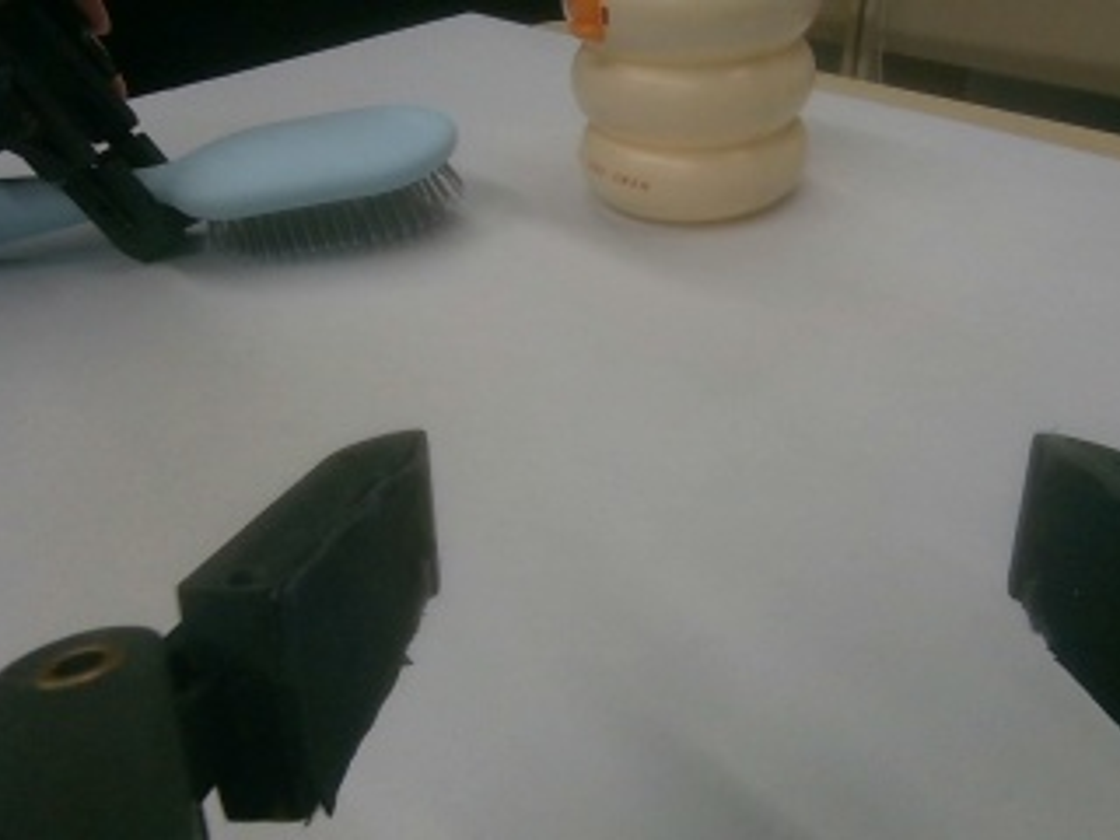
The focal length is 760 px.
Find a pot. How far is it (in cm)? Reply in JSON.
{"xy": [694, 106], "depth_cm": 29.4}
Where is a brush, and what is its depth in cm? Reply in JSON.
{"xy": [320, 155], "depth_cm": 30.5}
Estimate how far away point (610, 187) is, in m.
0.33
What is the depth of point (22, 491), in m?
0.22
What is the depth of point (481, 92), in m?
0.47
